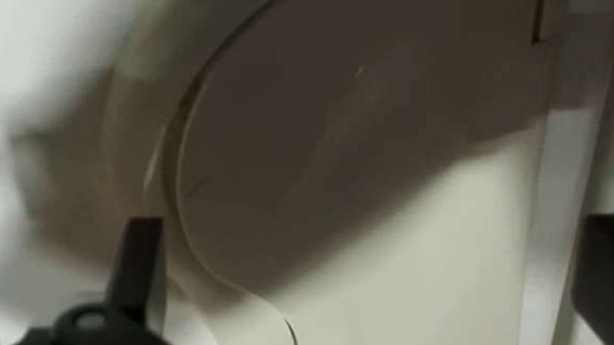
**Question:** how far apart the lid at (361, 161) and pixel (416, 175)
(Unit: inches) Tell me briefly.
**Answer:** As the crow flies, the lid at (361, 161) to pixel (416, 175) is 1.0 inches.

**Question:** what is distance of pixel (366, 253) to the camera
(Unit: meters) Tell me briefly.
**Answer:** The estimated depth of pixel (366, 253) from the camera is 0.258 meters.

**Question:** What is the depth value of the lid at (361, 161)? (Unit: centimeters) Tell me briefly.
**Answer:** The camera is separated from the lid at (361, 161) by 22.3 centimeters.

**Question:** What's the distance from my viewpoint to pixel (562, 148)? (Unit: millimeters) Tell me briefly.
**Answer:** The distance from the camera to pixel (562, 148) is 276 millimeters.

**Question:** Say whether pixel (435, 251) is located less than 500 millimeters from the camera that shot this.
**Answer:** yes

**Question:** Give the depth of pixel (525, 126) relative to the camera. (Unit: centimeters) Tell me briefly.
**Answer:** Along the camera's viewing axis, pixel (525, 126) is 24.5 centimeters out.

